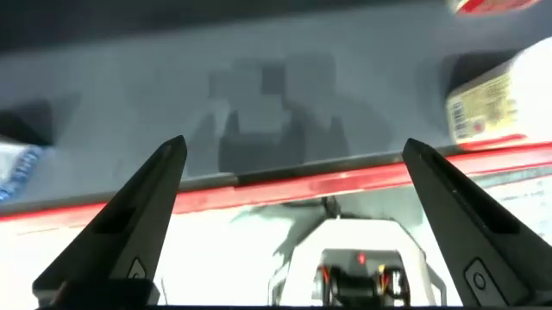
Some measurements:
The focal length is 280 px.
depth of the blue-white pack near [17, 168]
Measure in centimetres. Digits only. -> 22.5
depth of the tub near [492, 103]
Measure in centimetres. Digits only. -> 19.1
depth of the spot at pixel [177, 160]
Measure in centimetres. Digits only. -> 12.0
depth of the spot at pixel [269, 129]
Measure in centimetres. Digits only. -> 24.3
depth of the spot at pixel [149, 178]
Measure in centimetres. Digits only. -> 10.1
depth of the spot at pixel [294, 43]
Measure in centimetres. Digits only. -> 25.2
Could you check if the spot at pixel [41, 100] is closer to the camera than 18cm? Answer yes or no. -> No.
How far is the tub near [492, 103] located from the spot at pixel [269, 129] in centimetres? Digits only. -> 16.1
